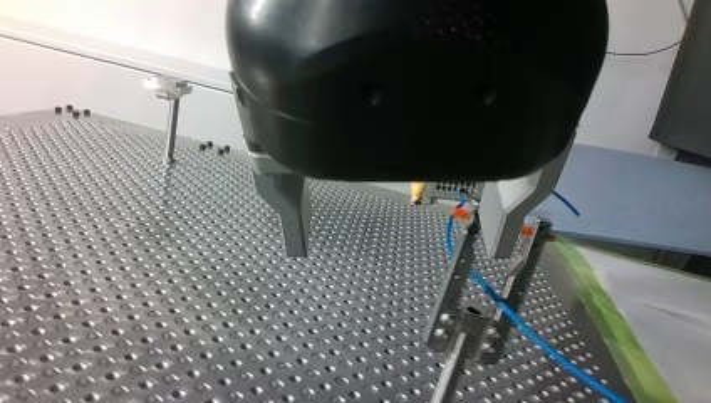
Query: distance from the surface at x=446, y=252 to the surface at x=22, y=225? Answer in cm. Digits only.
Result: 44.0
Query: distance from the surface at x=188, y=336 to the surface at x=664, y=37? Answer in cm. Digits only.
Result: 146.2
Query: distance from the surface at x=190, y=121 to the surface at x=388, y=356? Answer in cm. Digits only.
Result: 109.4
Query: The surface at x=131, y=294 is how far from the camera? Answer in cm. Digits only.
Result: 37.9
